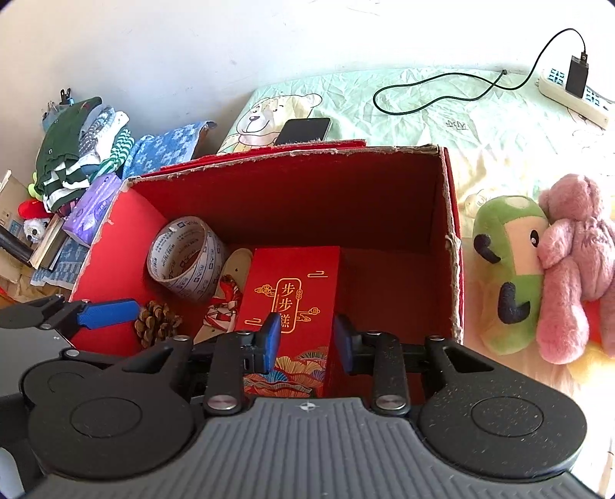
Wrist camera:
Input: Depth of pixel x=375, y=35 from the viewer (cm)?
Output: roughly 40.2 centimeters
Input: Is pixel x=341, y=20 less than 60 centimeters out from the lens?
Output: yes
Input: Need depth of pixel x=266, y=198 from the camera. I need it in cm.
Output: roughly 23.5 centimeters
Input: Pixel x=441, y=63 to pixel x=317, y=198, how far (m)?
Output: roughly 0.442 meters
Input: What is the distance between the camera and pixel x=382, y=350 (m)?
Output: roughly 0.082 meters
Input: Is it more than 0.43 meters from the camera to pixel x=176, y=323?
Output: no
